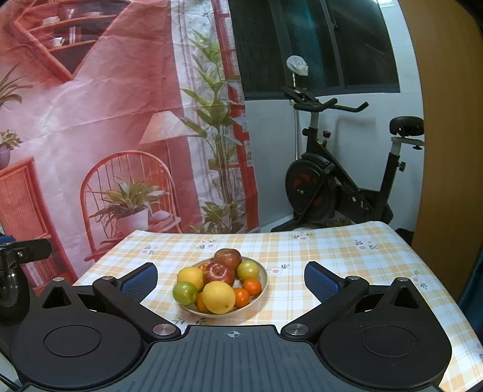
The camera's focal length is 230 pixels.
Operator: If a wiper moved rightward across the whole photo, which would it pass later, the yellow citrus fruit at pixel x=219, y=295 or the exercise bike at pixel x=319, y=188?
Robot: the exercise bike
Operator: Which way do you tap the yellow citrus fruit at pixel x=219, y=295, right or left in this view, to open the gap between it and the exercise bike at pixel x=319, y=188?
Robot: left
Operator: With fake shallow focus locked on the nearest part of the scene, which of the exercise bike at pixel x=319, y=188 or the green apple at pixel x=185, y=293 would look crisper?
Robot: the green apple
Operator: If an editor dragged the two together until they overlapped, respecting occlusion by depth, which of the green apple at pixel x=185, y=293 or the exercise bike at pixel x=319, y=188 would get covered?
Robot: the exercise bike
